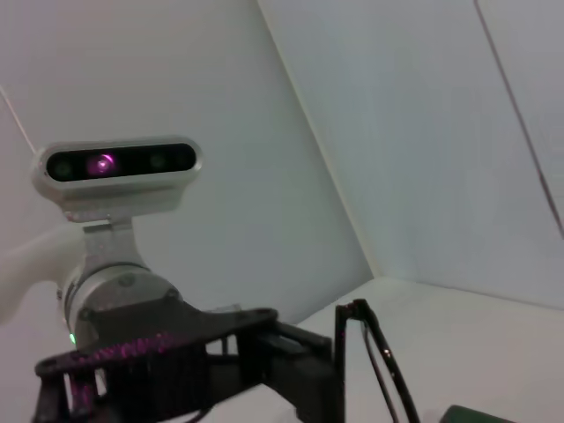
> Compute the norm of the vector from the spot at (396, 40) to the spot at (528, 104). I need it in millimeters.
172 mm.
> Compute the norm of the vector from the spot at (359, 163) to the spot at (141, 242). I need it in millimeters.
321 mm.
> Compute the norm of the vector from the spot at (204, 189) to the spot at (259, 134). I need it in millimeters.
115 mm.
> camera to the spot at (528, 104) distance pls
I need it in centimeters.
47.2 cm.
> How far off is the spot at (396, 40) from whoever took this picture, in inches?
23.0 in.
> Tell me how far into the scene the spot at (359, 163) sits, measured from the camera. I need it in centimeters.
75.8 cm.
